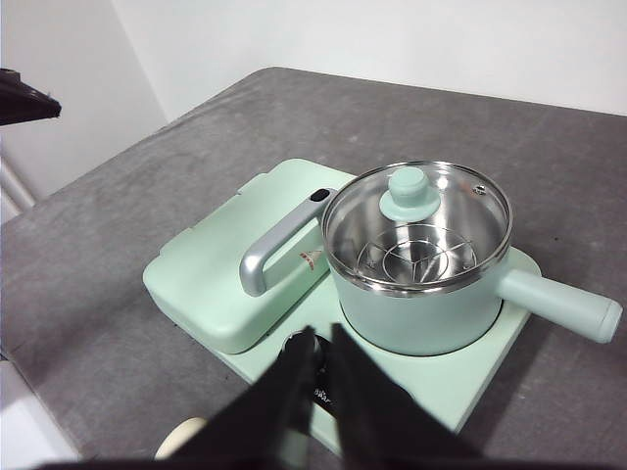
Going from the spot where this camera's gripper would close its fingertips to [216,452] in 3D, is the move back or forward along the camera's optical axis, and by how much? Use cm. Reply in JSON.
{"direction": "back", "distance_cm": 5.6}

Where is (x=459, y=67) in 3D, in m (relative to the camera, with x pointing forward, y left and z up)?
(0.777, -0.242, 0.292)

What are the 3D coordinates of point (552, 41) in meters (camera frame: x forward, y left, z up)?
(0.657, -0.342, 0.285)

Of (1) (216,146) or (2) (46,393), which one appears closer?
(2) (46,393)

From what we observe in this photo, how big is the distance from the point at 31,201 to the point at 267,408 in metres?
1.66

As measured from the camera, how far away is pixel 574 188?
22.00 inches

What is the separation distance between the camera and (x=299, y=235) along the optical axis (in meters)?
0.45

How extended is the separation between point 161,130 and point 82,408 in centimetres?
63.2

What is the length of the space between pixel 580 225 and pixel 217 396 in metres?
0.45

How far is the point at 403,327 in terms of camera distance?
1.165 ft

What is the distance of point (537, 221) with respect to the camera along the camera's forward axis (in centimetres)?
53.2

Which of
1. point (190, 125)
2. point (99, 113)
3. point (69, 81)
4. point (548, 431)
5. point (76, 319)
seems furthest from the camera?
point (99, 113)

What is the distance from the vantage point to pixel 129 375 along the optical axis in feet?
1.62

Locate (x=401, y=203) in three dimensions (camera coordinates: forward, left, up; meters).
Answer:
(0.349, -0.063, 0.024)

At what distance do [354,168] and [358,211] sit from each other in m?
0.29

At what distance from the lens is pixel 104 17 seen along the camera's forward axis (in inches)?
54.96

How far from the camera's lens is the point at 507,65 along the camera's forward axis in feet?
2.36

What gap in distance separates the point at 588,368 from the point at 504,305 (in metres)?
0.09

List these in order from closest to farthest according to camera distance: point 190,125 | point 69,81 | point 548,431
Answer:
point 548,431, point 190,125, point 69,81

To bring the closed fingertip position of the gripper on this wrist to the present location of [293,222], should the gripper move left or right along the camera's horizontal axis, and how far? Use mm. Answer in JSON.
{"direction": "left", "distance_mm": 29}

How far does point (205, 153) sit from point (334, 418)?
2.017 ft

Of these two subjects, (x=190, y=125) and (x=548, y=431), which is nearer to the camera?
(x=548, y=431)

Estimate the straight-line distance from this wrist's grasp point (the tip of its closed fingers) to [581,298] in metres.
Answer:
0.26

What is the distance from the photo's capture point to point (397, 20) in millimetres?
801

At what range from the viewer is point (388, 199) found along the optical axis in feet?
1.18

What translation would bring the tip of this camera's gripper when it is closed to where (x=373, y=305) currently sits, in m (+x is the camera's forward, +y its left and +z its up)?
(0.229, -0.041, -0.028)

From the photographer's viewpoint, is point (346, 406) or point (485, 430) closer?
point (346, 406)
